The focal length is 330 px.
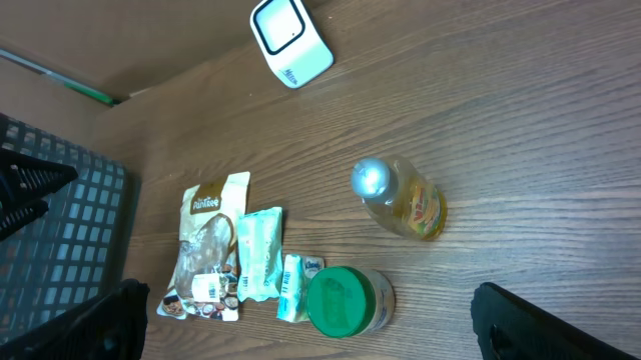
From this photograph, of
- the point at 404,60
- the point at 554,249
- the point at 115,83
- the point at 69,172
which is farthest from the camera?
the point at 115,83

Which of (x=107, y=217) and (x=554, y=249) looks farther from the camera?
(x=107, y=217)

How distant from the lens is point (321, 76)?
1.693 feet

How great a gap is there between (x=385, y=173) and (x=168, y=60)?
716 mm

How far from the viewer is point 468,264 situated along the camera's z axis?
1.087 ft

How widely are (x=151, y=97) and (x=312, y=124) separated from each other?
52.4 cm

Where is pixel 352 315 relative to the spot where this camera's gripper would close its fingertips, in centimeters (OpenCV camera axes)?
(3.2, 9.1, 20.2)

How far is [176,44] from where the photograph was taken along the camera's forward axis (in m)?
0.705

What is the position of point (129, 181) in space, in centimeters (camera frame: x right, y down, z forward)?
(-40.0, 0.7, 68.7)

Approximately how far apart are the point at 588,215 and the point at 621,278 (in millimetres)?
55

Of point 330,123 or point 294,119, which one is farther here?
point 294,119

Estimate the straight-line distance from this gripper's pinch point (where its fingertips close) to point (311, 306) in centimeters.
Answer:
24.3

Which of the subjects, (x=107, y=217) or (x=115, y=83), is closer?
(x=107, y=217)

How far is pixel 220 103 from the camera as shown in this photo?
0.640 meters

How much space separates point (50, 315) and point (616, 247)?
0.761 m

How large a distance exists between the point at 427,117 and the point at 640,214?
0.216m

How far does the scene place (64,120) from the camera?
94.4 cm

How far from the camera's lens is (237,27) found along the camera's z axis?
24.96 inches

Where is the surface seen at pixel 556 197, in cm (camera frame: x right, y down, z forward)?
(22.8, 1.9, 30.7)

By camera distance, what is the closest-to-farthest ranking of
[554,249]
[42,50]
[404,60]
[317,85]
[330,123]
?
[554,249]
[404,60]
[330,123]
[317,85]
[42,50]

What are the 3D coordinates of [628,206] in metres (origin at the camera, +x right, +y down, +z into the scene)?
(0.269, 0.025, 0.279)

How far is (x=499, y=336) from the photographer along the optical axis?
0.082 metres

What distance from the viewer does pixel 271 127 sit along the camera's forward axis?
54.3cm

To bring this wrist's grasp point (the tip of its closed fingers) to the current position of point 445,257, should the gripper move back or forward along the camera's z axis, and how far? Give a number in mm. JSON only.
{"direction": "forward", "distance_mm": 250}

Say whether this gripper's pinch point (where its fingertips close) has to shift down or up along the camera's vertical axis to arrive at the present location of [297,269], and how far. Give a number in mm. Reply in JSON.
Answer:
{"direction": "down", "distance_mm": 71}

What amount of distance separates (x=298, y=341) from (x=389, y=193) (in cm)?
26.9

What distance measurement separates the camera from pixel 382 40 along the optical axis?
1.548 ft
